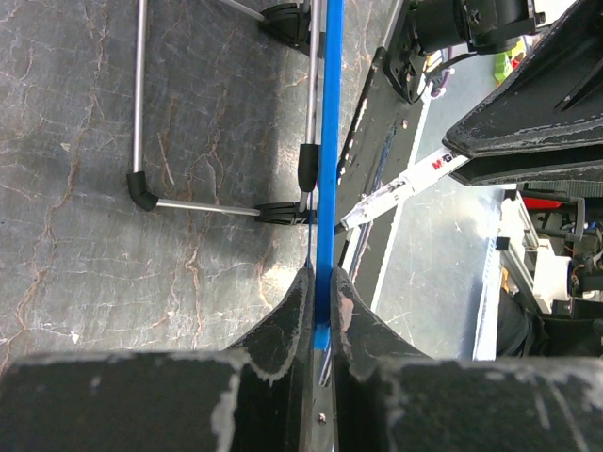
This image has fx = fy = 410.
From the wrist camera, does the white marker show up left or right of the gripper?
Hmm, right.
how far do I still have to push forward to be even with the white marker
3.1cm.
